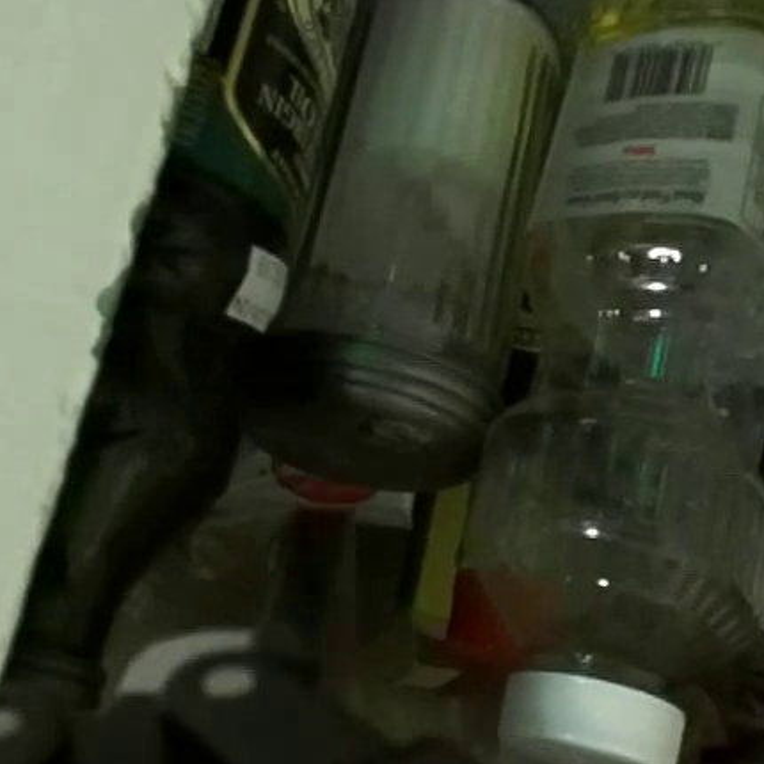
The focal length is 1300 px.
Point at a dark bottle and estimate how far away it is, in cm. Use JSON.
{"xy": [160, 430], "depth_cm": 27.6}
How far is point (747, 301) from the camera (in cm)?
30.2
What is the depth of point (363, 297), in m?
0.34
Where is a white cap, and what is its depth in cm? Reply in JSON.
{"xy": [587, 724], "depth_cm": 27.5}
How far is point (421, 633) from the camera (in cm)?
45.4
